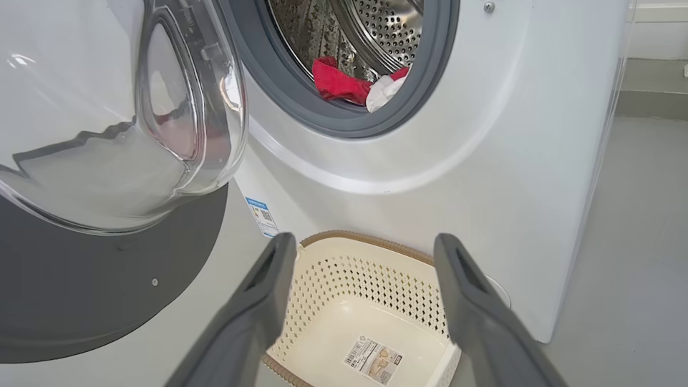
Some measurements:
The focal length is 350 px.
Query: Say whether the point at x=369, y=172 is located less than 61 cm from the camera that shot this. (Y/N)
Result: Y
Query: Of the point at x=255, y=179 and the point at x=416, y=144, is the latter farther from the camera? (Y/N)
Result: N
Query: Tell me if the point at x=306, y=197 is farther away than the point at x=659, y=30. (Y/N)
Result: N
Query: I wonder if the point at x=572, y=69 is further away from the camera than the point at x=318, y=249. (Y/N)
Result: N
